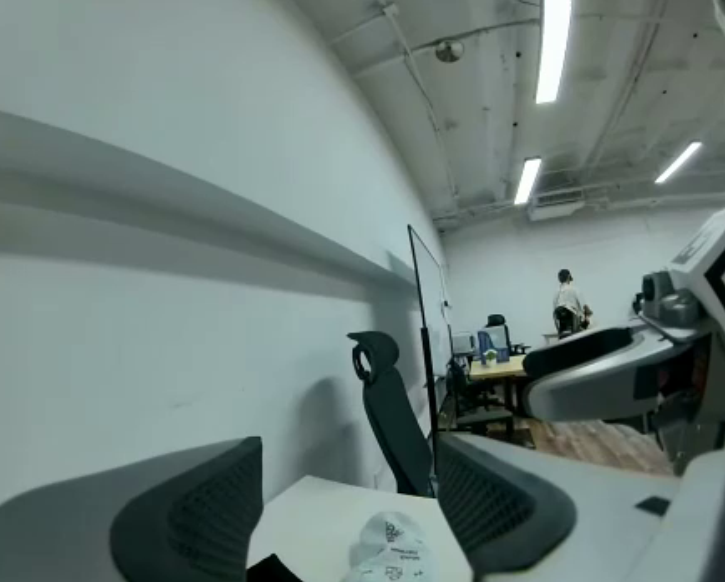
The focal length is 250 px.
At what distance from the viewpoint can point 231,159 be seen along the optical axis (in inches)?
19.36

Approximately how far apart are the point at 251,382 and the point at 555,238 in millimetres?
5399

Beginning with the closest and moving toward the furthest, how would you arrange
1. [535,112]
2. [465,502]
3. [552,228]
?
[465,502], [535,112], [552,228]

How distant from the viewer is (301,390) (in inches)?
30.80

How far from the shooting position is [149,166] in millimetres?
337

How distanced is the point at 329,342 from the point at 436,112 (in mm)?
2726

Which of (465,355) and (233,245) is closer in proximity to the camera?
(233,245)

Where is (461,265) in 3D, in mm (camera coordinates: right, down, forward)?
(1930, -520, 4756)

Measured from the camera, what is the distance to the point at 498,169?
3480 mm

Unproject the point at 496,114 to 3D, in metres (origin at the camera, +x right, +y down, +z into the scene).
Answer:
(1.553, -2.057, 2.452)

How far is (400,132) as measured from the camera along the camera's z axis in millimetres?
2502

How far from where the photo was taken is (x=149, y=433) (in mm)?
345

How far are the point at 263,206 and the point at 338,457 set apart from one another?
36.65 inches

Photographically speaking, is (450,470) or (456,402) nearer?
(450,470)

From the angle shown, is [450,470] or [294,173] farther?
[294,173]

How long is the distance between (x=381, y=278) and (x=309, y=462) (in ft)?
3.611

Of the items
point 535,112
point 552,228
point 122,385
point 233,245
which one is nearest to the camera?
point 122,385

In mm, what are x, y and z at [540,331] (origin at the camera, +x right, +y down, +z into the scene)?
(3134, 666, 3904)

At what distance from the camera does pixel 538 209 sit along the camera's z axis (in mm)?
4032

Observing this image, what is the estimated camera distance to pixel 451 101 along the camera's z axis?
7.431 ft

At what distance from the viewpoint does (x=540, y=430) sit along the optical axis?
1932 mm

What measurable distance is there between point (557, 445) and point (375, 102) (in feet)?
11.184

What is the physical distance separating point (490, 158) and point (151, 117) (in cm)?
395.6
